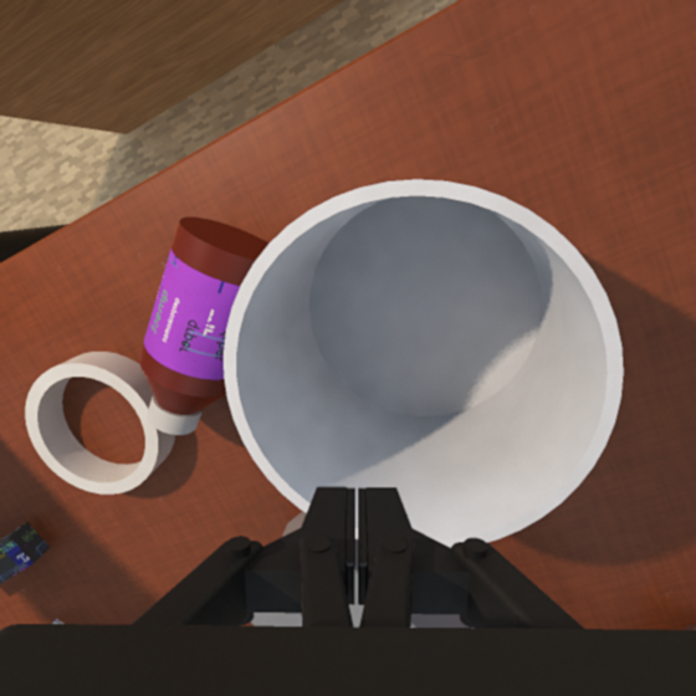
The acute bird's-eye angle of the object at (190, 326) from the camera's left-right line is 67 deg.
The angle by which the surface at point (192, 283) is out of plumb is 83 deg.
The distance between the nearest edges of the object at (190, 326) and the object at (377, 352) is 1.0 cm.
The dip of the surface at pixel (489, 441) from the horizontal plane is 89 deg.
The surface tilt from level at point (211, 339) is 30 deg.
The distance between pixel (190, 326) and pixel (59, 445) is 16.7 cm.
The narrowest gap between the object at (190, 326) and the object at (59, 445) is 0.5 cm.
